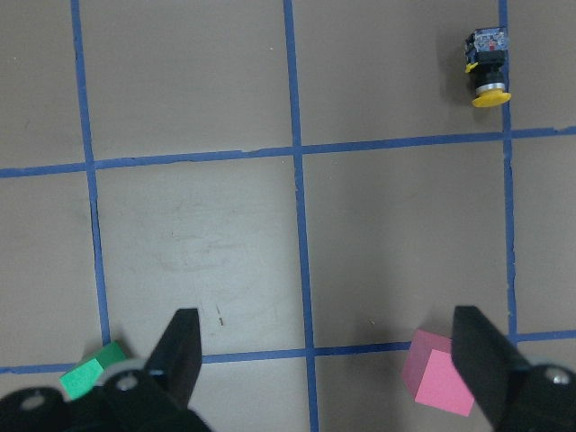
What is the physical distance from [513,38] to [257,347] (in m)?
0.460

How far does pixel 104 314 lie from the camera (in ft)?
1.628

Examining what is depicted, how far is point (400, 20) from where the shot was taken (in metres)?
0.470

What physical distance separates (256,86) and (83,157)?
0.215 meters

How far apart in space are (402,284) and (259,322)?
0.174 m

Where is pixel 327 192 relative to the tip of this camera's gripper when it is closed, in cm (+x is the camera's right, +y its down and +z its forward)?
(2.5, -6.4, 32.5)

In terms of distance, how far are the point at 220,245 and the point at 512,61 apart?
39.2cm

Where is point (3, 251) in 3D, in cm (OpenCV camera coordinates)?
(-34.2, 4.3, 49.1)

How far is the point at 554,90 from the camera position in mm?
475

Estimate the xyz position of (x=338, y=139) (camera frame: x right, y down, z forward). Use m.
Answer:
(0.050, -0.086, 0.479)

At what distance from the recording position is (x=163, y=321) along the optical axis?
1.630 ft

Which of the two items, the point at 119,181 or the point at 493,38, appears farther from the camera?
the point at 119,181

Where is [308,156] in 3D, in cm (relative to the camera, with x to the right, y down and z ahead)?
(1.5, -6.7, 48.1)

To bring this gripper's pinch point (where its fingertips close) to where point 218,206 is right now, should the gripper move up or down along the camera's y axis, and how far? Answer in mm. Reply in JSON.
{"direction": "up", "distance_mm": 48}

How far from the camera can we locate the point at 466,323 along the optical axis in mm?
131

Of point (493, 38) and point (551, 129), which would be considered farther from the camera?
point (551, 129)

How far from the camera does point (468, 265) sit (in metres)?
0.489

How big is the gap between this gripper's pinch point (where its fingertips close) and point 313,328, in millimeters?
350

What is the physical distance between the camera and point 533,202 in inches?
19.04

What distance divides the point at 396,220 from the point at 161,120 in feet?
0.960

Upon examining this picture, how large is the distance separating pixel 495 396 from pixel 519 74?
46.3 cm

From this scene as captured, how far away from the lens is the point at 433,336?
1.583 ft

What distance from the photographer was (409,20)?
470 mm

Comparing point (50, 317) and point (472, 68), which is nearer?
point (472, 68)

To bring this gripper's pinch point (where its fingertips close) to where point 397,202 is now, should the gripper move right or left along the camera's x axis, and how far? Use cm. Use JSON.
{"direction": "right", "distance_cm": 10.6}
